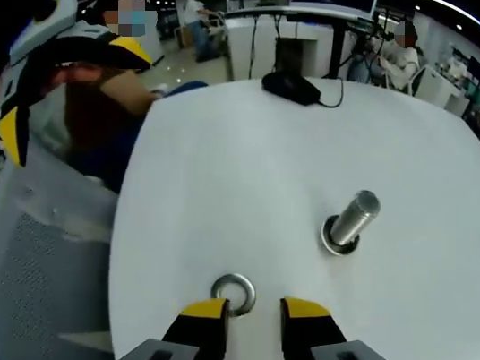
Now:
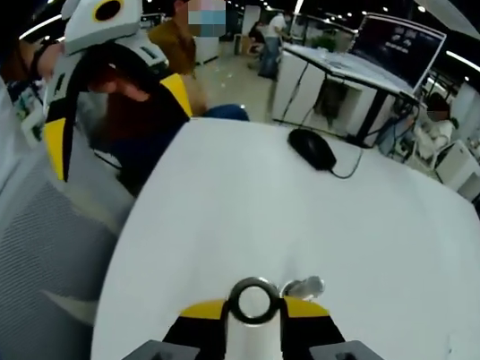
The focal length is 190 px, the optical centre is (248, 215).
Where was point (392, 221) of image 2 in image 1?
[398, 138]
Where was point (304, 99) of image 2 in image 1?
[263, 61]
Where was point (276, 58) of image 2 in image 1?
[221, 37]
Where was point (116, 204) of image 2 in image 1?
[99, 209]
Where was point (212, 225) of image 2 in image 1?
[210, 188]
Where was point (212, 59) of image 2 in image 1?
[160, 60]
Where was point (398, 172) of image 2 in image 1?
[384, 96]
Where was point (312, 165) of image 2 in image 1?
[296, 102]
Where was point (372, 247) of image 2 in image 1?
[391, 165]
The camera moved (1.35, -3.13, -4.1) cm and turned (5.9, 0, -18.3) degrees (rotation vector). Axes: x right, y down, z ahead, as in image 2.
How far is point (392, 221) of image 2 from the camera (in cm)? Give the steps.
In image 1: (398, 138)
Lens distortion: too large to triangulate
Estimated depth ≈ 27.1 cm
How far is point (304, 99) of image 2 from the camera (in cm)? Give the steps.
In image 1: (263, 61)
Lens distortion: too large to triangulate
Estimated depth ≈ 162.5 cm
